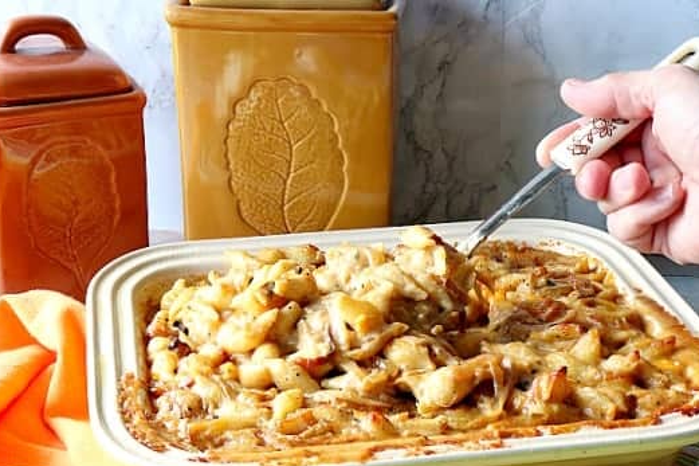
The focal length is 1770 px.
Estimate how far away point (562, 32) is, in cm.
121.2
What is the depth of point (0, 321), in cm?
105.4
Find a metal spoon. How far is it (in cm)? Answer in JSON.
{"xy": [586, 144], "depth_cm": 101.7}
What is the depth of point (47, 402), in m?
0.998
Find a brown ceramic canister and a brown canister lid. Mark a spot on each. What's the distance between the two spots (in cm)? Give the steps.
Brown ceramic canister: at (46, 157), depth ≈ 108.6 cm
Brown canister lid: at (38, 65), depth ≈ 107.6 cm
Gap in the image plane ≈ 5.6 cm
Depth gap = 108.6 − 107.6 = 1.0 cm
Straight-line distance = √(gap in the image plane² + depth gap²) = √(5.6² + 1.0²) = 5.7 cm
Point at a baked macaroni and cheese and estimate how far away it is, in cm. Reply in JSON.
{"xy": [404, 351], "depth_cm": 94.6}
